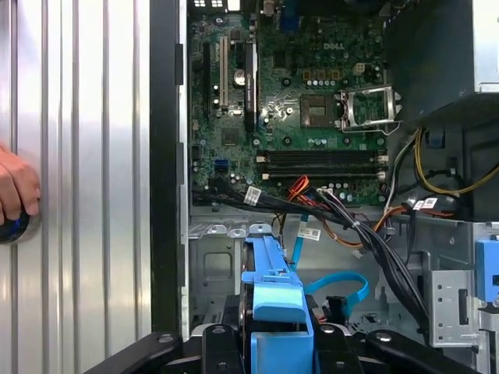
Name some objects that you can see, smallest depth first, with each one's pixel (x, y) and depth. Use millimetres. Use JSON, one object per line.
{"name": "black cable bundle", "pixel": [397, 274], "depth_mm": 286}
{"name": "black cable bundle", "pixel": [462, 202], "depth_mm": 340}
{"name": "green motherboard", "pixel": [264, 115], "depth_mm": 389}

